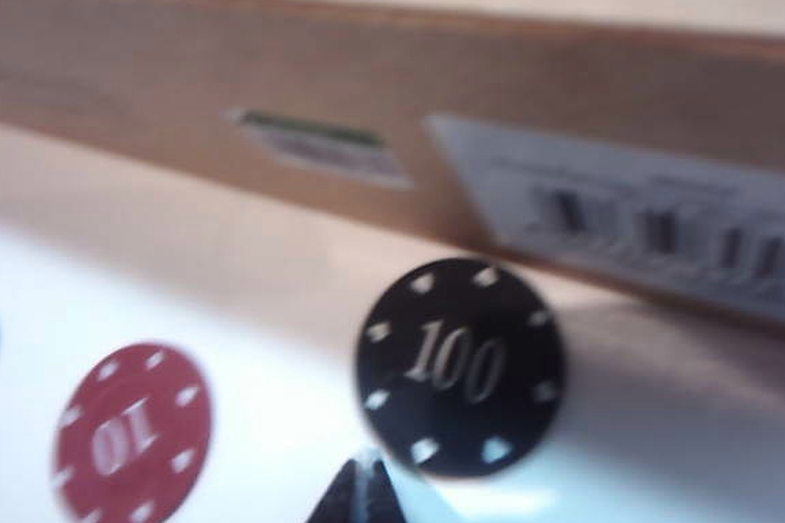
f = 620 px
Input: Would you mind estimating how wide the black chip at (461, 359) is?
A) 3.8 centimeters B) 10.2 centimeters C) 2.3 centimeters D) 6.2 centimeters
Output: A
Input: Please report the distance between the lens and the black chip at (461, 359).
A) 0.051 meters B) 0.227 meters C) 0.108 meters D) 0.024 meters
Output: C
